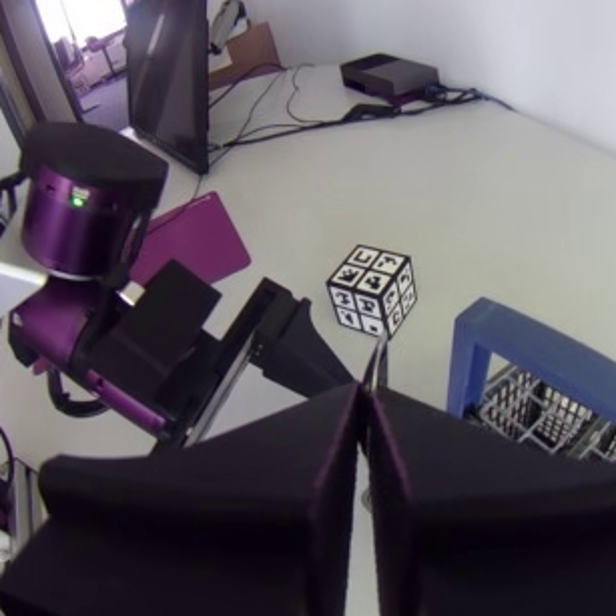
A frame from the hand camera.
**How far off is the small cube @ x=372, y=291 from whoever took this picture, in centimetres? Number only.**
41

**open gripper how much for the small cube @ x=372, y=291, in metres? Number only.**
0.09

